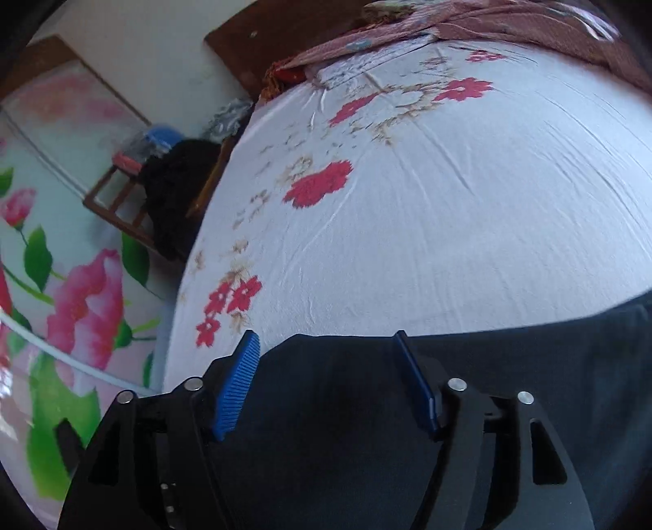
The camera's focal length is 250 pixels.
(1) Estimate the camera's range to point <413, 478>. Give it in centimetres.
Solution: 10.4
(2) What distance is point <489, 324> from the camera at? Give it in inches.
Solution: 5.1
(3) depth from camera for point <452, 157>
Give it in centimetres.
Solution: 21.4
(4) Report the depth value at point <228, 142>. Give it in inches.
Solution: 43.1
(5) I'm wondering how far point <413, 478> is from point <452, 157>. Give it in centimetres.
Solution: 27.0
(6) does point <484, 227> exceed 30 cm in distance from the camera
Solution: Nope
